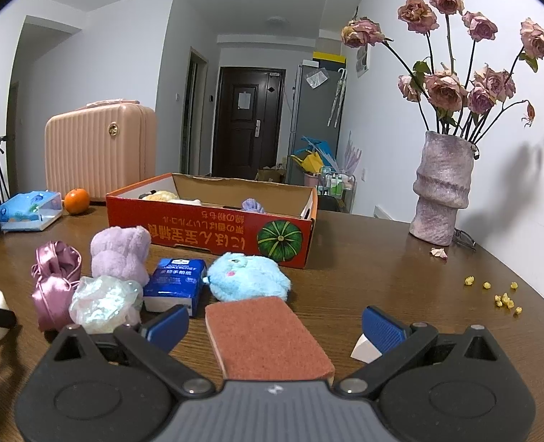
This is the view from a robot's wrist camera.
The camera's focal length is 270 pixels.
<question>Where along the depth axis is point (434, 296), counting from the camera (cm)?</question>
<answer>31.3</answer>
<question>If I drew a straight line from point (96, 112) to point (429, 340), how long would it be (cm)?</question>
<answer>67.8</answer>
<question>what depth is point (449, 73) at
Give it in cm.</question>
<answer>31.4</answer>
